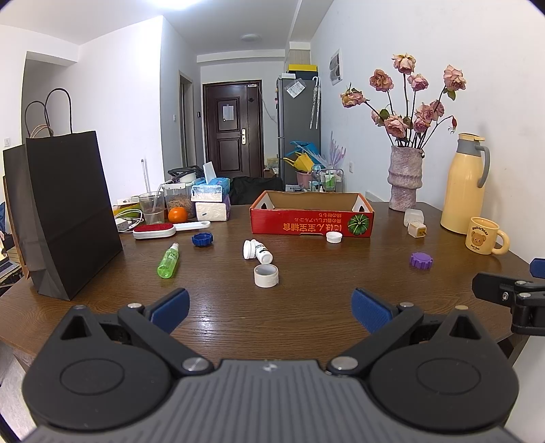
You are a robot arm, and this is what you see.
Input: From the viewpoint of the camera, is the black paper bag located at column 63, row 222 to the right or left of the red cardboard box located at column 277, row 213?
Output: left
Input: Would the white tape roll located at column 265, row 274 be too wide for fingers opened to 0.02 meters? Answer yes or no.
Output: yes
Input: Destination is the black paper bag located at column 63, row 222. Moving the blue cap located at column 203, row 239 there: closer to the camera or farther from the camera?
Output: closer
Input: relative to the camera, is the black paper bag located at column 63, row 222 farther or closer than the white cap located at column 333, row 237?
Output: closer
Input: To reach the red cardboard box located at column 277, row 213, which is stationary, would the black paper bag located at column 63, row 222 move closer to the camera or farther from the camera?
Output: farther
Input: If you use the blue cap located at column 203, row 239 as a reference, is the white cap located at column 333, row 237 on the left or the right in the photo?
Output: right
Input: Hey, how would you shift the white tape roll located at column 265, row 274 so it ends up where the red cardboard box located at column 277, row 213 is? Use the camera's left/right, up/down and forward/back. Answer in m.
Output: 0.026 right; 0.128 up; 0.182 forward
